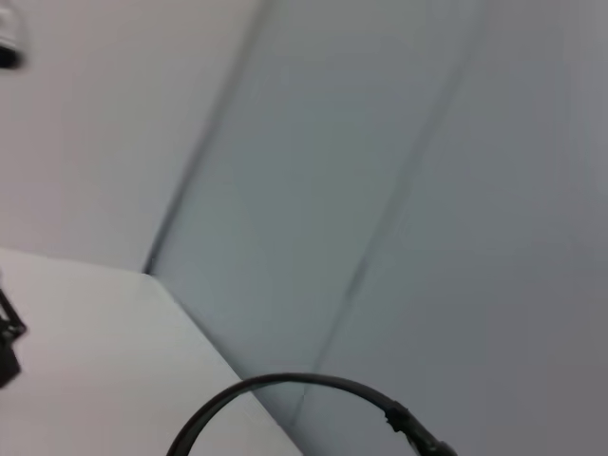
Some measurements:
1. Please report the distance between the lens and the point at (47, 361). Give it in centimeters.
57 cm
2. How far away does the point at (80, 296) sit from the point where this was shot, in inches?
29 in
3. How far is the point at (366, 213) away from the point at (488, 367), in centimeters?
21 cm
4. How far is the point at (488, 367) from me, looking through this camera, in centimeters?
49 cm
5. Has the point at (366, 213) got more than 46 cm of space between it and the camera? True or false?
true
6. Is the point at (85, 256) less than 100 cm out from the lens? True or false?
true
